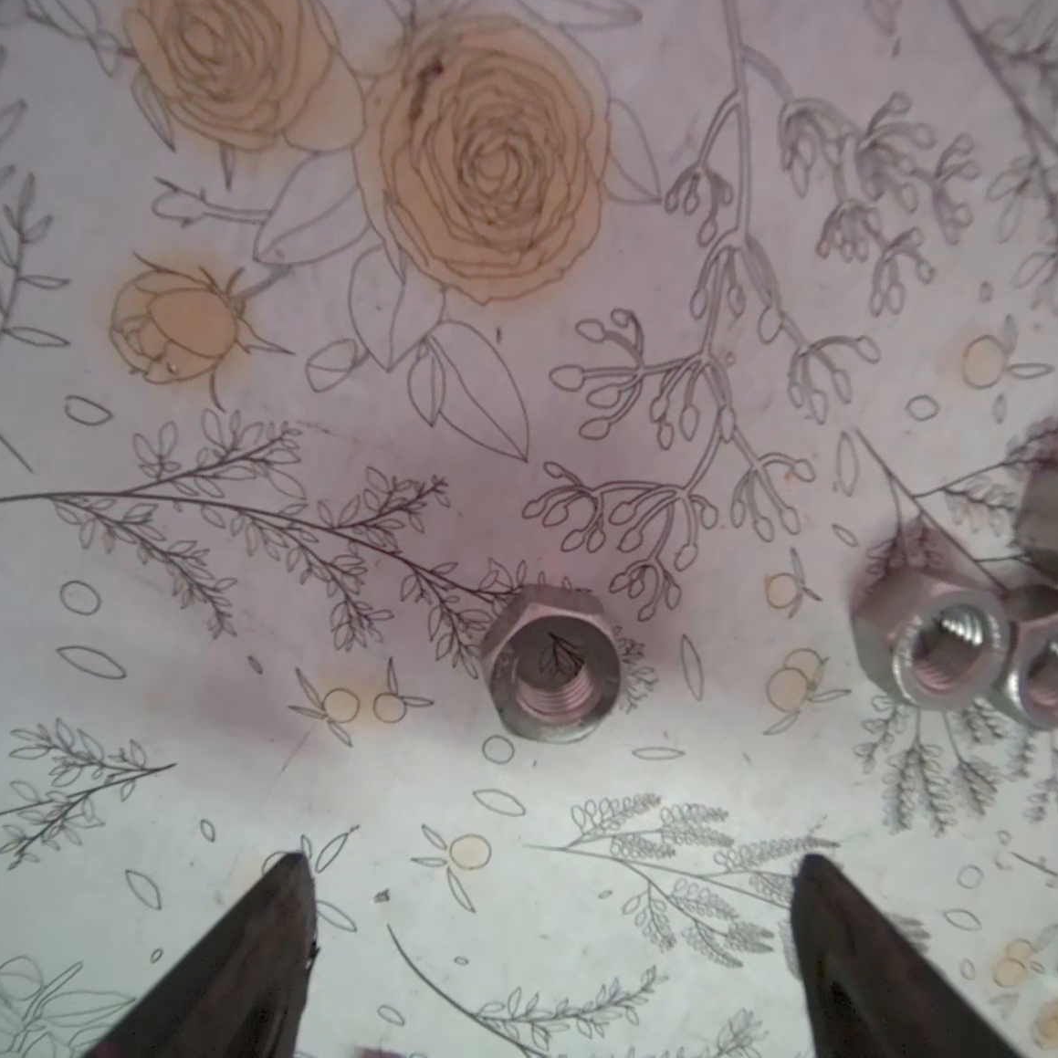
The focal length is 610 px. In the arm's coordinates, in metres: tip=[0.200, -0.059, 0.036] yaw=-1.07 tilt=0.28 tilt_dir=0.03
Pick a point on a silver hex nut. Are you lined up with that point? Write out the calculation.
Silver hex nut: pixel (551, 664)
Going straight down, the gripper lands at: (530, 768)
Offset right in the image ≈ 0.003 m
Offset up in the image ≈ 0.026 m
Image right, in the arm's axes = (cos(yaw), sin(yaw)) = (cos(-1.07), sin(-1.07)) = (0.480, -0.877)
Image up, in the arm's axes = (-sin(yaw), cos(yaw)) = (0.877, 0.480)
Move = offset right × image right + offset up × image up = 0.003 × (0.480, -0.877) + 0.026 × (0.877, 0.480) = (0.024, 0.010) m
Goal = tip + move = (0.200, -0.059) + (0.024, 0.010) = (0.224, -0.049) m
Length of the move = √(0.024² + 0.010²) = 0.026 m
Lined up (within 0.02 m)? 0.026 ≥ 0.02, so no
